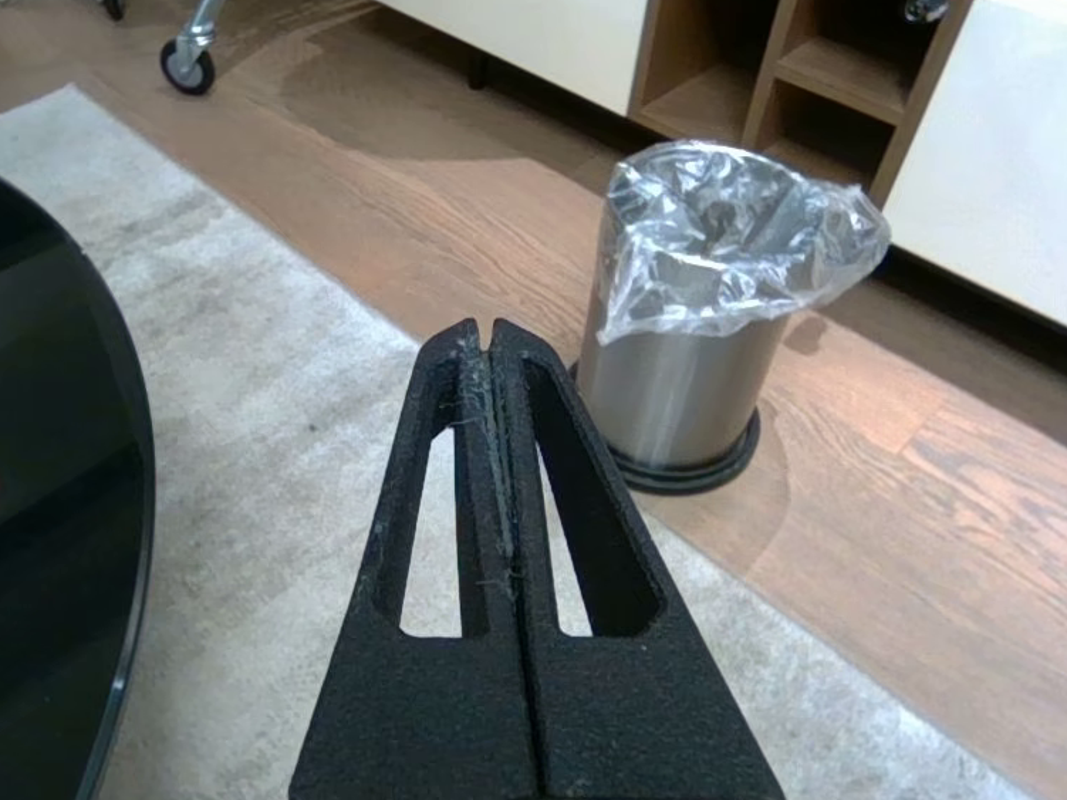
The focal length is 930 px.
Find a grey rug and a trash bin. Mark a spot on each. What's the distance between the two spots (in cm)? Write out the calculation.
Grey rug: pixel (274, 361), depth ≈ 117.0 cm
Trash bin: pixel (705, 321), depth ≈ 76.1 cm
Gap across the image ≈ 41.2 cm
Depth gap = 117.0 − 76.1 = 40.9 cm
Total distance = √(gap across the image² + depth gap²) = √(41.2² + 40.9²) = 58.1 cm
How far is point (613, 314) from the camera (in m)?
0.791
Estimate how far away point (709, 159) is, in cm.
91.8
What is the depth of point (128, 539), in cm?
41.9
